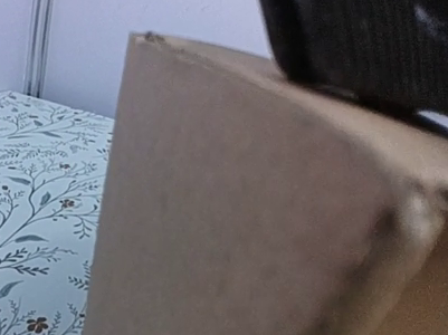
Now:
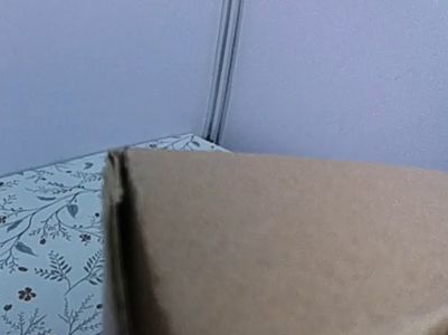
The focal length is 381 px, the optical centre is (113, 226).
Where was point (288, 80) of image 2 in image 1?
[100, 27]
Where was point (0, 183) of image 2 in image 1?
out of view
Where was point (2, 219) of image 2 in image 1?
out of view
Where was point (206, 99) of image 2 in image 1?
[24, 57]
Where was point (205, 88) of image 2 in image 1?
[21, 46]
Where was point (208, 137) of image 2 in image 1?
[29, 94]
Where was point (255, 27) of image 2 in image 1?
out of view
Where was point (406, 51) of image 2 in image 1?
out of view
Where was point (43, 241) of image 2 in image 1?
out of view
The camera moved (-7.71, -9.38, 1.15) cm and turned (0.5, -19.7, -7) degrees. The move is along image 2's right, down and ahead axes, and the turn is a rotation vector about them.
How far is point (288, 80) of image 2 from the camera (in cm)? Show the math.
Match in image 1: (100, 27)
Lens distortion: too large to triangulate
Depth ~ 61.9 cm
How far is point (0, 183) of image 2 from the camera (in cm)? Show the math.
Match in image 1: out of view, so can't triangulate
Depth ~ 51.8 cm
